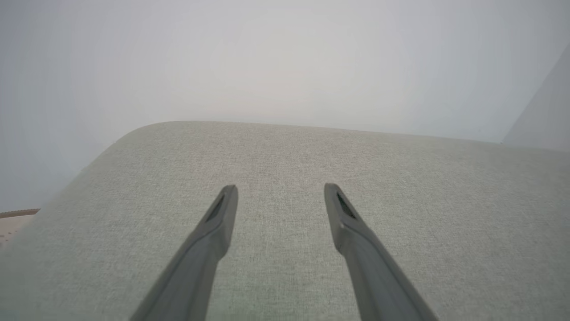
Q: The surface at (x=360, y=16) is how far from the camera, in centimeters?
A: 43.3 centimeters.
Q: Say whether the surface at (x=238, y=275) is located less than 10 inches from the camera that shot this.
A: Yes.
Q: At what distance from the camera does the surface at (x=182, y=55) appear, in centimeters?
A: 47.7 centimeters.
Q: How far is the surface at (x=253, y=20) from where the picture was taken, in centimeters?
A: 44.1 centimeters.
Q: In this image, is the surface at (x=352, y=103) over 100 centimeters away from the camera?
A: No.
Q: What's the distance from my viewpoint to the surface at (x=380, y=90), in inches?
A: 20.8 inches.
